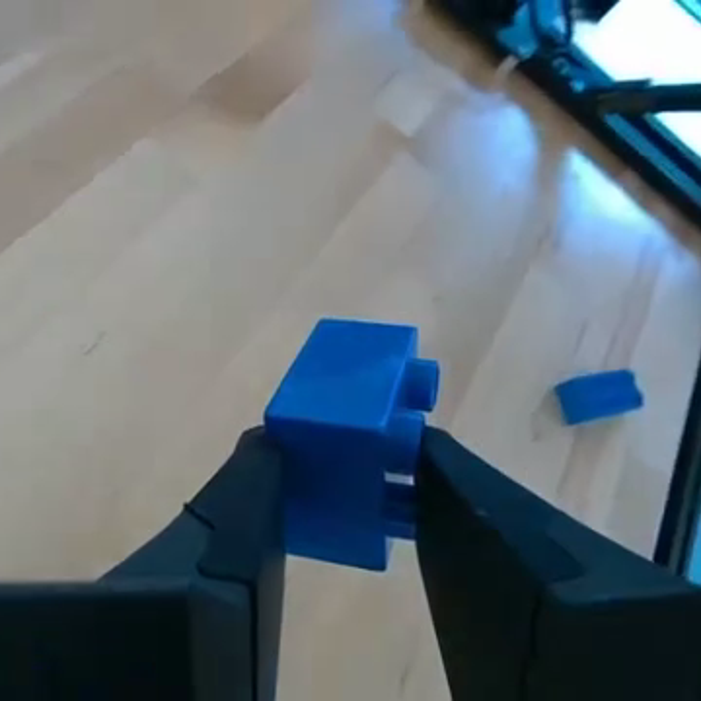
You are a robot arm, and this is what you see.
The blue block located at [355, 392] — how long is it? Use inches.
1.9 in
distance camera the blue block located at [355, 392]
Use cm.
11.1 cm
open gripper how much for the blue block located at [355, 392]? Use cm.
2.5 cm
